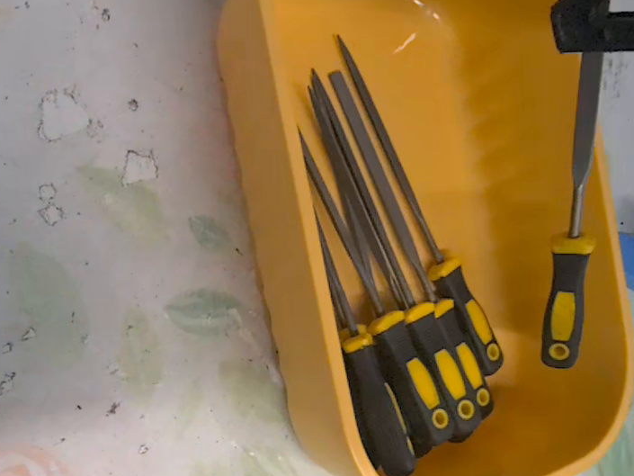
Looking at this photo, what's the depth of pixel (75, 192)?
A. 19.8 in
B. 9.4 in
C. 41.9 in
B.
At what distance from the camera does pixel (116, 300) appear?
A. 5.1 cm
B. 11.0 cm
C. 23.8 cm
C.
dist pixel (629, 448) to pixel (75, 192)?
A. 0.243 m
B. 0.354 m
B.
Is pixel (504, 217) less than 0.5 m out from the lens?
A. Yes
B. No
A.
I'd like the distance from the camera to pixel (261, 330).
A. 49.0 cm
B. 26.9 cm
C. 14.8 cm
B.
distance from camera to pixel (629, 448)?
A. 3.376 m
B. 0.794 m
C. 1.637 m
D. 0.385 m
D.
